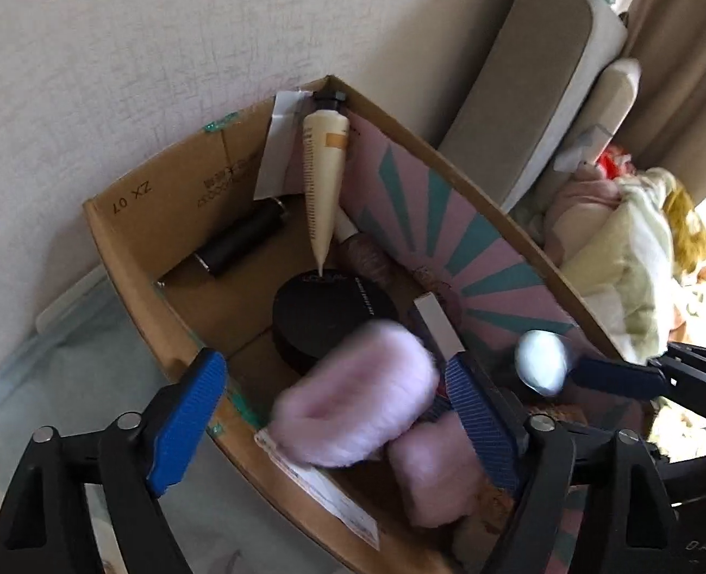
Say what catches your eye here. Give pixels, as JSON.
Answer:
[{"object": "cardboard box", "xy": [130, 238]}]

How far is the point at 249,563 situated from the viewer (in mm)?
148

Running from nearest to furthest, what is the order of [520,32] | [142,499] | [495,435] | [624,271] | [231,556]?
1. [142,499]
2. [495,435]
3. [231,556]
4. [520,32]
5. [624,271]

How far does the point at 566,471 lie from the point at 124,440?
0.325 feet

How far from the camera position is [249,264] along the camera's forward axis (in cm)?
24.3

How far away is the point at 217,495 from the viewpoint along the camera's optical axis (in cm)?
16.7

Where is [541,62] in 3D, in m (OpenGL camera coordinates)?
(0.187, 0.215, -0.234)

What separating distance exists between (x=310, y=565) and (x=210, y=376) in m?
0.159

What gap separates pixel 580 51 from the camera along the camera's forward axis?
0.199 metres

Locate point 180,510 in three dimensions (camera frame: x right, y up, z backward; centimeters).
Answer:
(-10.5, -14.0, -15.5)

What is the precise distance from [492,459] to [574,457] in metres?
0.023

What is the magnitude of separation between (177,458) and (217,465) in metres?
0.133

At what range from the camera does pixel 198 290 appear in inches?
8.93

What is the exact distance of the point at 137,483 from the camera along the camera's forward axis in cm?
4.9

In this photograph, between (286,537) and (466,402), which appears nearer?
(466,402)

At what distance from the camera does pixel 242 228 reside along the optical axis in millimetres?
236

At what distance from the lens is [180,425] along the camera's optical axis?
7.3 centimetres

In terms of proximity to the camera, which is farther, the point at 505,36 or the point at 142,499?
the point at 505,36
